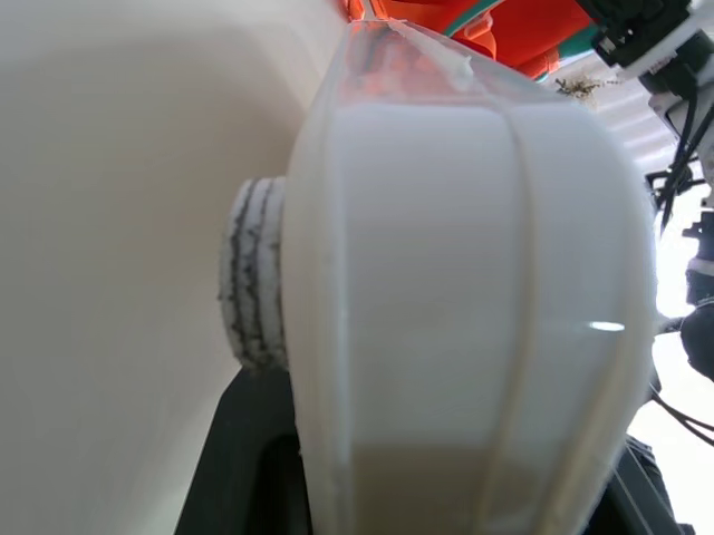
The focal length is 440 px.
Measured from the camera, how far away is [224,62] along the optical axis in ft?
0.487

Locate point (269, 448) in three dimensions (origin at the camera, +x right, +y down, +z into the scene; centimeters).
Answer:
(-1.3, 2.6, 6.4)

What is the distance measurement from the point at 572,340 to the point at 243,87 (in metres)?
0.142

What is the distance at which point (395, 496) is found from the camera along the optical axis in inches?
2.38

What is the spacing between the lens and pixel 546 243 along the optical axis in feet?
0.166

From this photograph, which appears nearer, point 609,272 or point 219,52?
point 609,272

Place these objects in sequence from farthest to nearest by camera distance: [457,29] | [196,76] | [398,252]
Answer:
1. [457,29]
2. [196,76]
3. [398,252]

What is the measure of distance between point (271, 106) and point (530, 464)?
0.496ft

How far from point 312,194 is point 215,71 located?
11.5 cm

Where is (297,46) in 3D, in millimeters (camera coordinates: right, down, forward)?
(-27, -100, 194)

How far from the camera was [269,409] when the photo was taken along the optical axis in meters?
0.066

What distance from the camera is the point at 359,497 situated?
0.060 meters

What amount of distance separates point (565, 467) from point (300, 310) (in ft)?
0.139

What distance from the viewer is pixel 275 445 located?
0.210 ft

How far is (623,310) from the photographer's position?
0.053 metres

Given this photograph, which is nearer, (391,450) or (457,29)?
(391,450)

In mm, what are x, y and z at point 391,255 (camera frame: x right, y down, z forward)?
(4, -2, 49)

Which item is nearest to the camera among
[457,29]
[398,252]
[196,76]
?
[398,252]

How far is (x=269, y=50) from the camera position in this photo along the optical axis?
17.3 cm

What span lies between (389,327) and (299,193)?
0.019 m

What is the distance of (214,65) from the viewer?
0.472 ft

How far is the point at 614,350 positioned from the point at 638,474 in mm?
31
